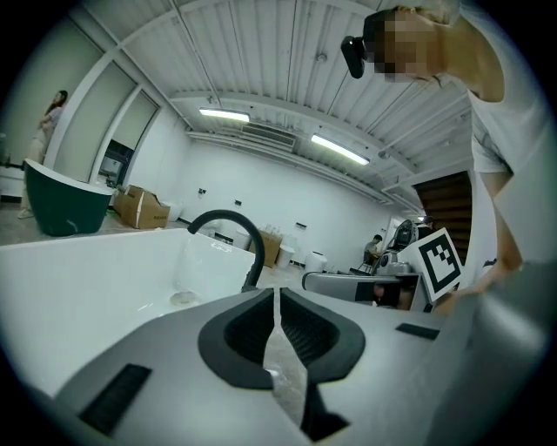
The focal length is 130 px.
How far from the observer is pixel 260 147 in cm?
296.4

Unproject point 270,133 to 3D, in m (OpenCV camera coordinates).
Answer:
(-0.173, -2.003, 2.572)

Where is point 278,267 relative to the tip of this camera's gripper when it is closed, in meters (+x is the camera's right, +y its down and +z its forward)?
(0.011, 0.890, 2.625)

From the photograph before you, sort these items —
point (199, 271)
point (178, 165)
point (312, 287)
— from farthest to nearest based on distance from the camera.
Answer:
point (178, 165), point (199, 271), point (312, 287)

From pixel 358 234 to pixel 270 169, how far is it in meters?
3.120

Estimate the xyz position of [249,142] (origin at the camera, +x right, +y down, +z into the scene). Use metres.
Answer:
(-0.708, -2.014, 2.897)

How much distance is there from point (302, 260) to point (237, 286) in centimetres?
274.6

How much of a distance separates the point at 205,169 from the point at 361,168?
4.234 meters

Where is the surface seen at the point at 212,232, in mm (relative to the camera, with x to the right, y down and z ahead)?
(-1601, 201, 3025)

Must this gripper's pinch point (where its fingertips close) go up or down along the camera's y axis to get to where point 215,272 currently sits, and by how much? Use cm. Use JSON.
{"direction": "down", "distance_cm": 33.0}

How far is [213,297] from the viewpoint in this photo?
896mm

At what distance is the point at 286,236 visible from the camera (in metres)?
3.157

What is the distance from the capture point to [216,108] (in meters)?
2.094

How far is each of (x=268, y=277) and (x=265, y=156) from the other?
3.039 m

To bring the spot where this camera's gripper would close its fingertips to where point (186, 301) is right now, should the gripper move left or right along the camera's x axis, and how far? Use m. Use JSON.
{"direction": "left", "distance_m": 0.653}

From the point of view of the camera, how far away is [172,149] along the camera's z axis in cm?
275.0

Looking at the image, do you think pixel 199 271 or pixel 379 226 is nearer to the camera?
pixel 199 271

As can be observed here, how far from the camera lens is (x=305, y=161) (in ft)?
9.703

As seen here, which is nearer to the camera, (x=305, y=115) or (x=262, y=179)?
(x=305, y=115)

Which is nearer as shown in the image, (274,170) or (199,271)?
(199,271)

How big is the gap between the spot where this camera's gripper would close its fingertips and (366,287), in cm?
8.5

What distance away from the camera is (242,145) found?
301.1 centimetres

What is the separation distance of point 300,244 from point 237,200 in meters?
2.069

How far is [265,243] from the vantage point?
2.556m

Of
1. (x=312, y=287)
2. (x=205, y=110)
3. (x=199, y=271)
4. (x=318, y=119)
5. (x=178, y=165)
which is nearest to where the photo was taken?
(x=312, y=287)

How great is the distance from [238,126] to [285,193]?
7.137 ft

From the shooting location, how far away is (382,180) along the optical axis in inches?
112.71
